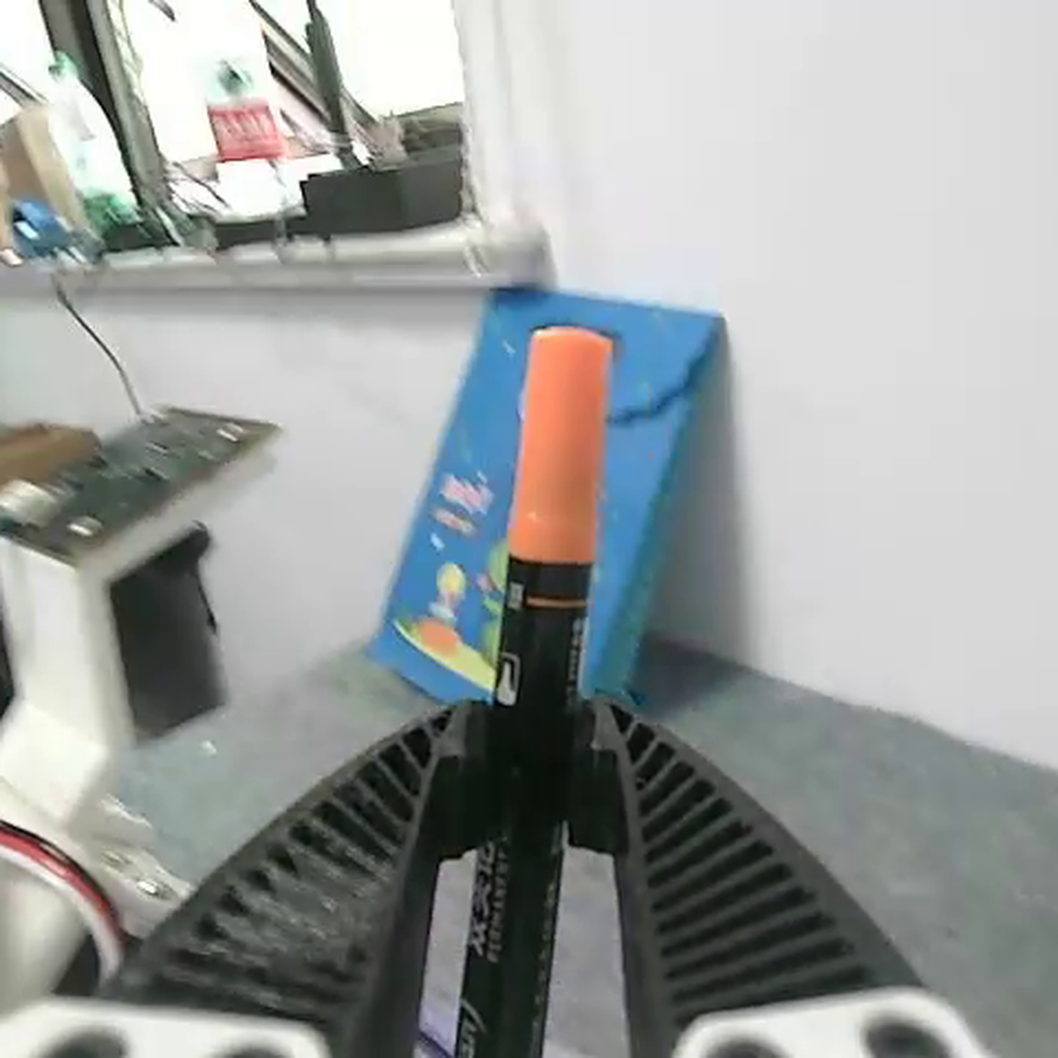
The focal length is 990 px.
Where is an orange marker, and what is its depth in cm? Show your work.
Location: (554, 466)
Opposite edges: (494, 689), (577, 697)
Span in the image = √((577 - 494)² + (697 - 689)²) = 83 px
Actual span ≈ 1.1 cm
Depth = focal length × actual span / span in the image = 990 × 1.1 / 83 = 13.1 cm
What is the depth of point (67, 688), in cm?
15.5
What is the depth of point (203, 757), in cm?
60.1
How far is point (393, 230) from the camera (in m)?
0.729
